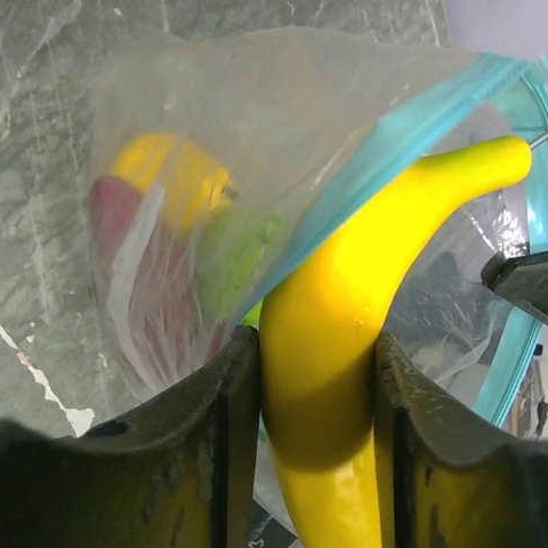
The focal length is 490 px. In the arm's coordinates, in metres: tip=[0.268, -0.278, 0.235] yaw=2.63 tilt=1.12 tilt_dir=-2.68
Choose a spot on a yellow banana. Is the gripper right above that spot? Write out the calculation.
Yellow banana: pixel (327, 307)
Going straight down, the gripper lands at: (44, 289)
Gap right in the image ≈ -0.020 m, after correcting for the viewing angle (in raw pixels, the point is right of the landing spot)
Gap up in the image ≈ 0.012 m, after correcting for the viewing angle (in raw pixels, the point is below the landing spot)
Image right, in the arm's axes = (cos(yaw), sin(yaw)) = (cos(2.63), sin(2.63)) = (-0.872, 0.490)
Image up, in the arm's axes = (-sin(yaw), cos(yaw)) = (-0.490, -0.872)
Move = gap right * image right + gap up * image up = -0.020 * (-0.872, 0.490) + 0.012 * (-0.490, -0.872) = (0.012, -0.020) m
Goal = tip + move = (0.268, -0.278) + (0.012, -0.020) = (0.280, -0.298) m
Length of the move = sqrt(0.012^2 + (-0.020)^2) = 0.023 m
Lined up (within 0.02 m)? 0.023 >= 0.02, so no
